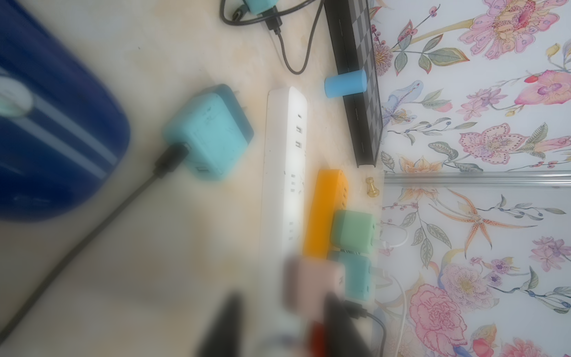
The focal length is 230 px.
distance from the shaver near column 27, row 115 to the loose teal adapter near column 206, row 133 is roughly 7.1 cm
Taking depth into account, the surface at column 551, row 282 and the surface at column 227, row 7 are 91.1 cm apart.
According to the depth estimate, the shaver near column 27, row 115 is 6.9 cm from the camera.
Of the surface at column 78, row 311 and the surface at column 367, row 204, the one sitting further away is the surface at column 367, row 204.
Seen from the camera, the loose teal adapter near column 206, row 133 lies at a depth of 13.1 cm.
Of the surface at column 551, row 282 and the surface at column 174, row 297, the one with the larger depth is the surface at column 551, row 282.
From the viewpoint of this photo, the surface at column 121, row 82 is 11.7 cm away.
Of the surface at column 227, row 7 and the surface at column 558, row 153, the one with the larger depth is the surface at column 558, row 153.
